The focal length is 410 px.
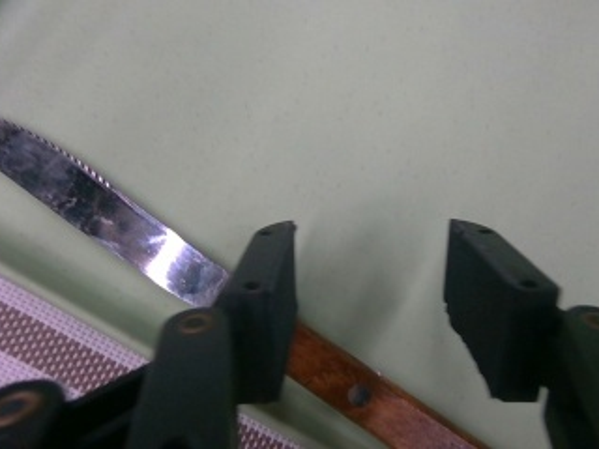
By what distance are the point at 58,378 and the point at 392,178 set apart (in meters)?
0.123

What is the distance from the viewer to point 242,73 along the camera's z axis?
5.54 inches

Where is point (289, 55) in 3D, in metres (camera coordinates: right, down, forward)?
(-0.003, -0.059, 0.142)

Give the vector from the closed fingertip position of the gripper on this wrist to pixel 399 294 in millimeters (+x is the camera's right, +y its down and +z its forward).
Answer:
(12, 16, 19)

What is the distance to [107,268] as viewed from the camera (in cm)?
13.2

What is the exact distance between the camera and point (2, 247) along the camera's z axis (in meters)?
0.130

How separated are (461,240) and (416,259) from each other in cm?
4.4

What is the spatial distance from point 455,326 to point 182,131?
0.339ft

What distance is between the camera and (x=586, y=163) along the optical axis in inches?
5.38

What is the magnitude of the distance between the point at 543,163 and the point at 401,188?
0.053 m

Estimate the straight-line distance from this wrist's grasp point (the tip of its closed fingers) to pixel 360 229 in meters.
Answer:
0.023

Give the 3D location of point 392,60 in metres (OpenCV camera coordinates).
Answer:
(0.033, -0.058, 0.141)

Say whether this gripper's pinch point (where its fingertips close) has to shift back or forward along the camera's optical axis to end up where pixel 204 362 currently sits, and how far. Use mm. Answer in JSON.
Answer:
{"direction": "back", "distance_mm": 52}

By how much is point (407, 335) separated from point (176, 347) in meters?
0.087

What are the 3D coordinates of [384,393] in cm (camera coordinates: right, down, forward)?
(2.7, 5.4, 12.7)

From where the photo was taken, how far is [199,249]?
0.436ft

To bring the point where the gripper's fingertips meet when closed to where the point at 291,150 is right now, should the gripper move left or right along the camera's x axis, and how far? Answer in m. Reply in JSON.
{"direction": "left", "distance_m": 0.023}

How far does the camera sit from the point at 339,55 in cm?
14.2

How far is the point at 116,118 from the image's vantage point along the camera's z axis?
13.8 centimetres

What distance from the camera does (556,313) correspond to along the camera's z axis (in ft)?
0.215

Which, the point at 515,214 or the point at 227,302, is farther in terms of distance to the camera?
the point at 515,214

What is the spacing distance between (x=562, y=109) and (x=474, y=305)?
0.333ft

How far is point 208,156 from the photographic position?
0.449 ft

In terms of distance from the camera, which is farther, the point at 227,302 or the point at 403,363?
the point at 403,363
